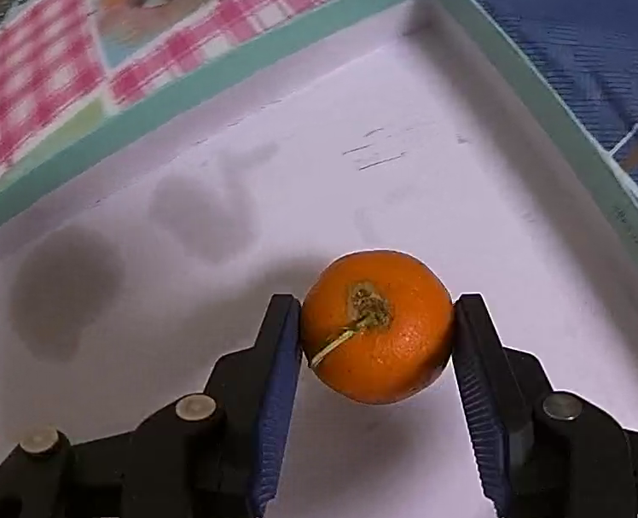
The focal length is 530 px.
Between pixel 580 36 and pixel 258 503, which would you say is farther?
pixel 580 36

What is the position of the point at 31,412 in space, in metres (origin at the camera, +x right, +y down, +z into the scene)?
(-0.110, 0.062, 0.173)

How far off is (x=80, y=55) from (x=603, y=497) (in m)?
0.254

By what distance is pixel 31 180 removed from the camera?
0.170 m

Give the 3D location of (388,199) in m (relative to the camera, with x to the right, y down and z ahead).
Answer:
(0.022, -0.019, 0.164)

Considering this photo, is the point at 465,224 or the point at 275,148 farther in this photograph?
the point at 275,148

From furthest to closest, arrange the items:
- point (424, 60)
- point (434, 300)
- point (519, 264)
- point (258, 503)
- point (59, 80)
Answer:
point (59, 80), point (424, 60), point (519, 264), point (434, 300), point (258, 503)

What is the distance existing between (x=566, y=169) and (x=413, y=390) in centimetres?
8.0

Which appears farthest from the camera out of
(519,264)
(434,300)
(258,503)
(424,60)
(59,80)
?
(59,80)

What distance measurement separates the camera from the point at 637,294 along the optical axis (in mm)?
131

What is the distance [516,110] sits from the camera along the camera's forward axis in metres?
0.151

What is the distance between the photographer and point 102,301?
178 millimetres

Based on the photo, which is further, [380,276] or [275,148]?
[275,148]

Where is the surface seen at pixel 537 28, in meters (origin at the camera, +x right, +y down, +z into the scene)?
(0.083, -0.087, 0.173)

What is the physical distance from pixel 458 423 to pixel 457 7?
130mm

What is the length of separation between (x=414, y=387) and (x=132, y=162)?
129mm

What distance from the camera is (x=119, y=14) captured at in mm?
221

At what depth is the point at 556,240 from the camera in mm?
147

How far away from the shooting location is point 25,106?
21.7cm

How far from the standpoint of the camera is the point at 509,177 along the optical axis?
15.6 cm

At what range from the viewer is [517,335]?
5.64 inches

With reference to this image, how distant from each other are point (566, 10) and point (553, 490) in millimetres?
180
